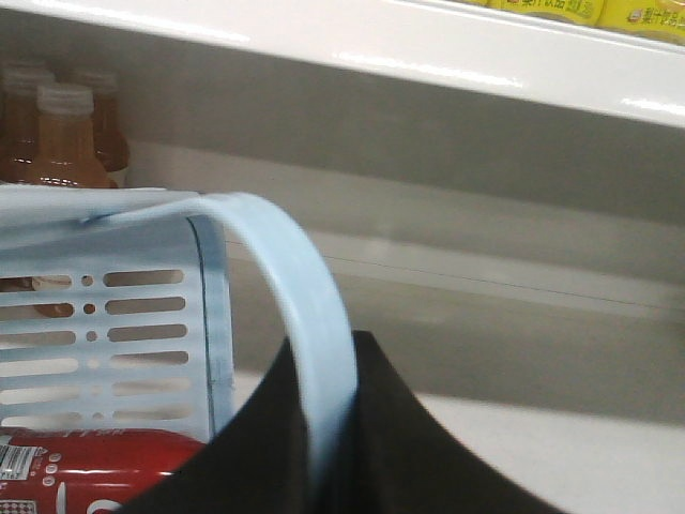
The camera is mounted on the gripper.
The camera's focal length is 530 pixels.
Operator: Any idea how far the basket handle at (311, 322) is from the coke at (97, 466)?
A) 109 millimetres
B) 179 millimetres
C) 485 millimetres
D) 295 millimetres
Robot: B
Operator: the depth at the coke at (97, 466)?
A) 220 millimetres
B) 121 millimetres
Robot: A
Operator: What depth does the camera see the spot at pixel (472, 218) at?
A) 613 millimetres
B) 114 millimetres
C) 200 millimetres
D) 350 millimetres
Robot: A
